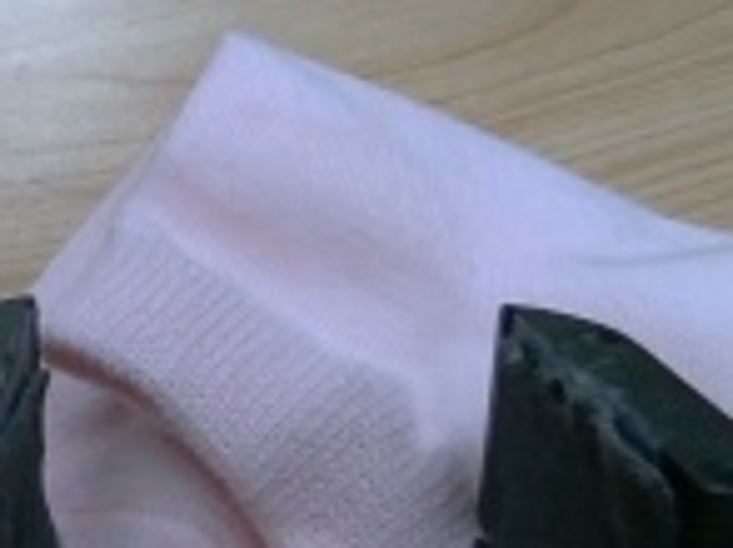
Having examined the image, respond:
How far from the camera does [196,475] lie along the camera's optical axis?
4.09 inches

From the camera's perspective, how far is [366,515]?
10.3cm

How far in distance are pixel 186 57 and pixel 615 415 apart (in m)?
0.10

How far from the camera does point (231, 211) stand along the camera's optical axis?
12.2cm

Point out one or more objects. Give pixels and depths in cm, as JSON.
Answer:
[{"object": "folded sock", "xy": [391, 435], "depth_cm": 10.5}]

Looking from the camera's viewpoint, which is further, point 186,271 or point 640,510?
point 186,271

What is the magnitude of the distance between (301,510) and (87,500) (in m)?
0.02

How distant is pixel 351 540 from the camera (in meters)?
0.10

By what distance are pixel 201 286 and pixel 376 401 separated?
0.02 m

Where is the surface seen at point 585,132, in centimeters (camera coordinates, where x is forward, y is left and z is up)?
(17.4, -3.2, 2.1)

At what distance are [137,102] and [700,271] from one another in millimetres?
79

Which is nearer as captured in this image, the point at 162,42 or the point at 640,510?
the point at 640,510

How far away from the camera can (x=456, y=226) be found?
13.0cm

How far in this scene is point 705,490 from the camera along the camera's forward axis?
71 mm

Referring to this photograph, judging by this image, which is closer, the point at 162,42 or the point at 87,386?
the point at 87,386

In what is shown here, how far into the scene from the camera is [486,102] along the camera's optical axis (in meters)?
0.17

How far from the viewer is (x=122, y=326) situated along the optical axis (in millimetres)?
104

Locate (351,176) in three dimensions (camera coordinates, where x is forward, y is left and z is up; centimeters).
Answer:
(13.0, 0.2, 1.1)
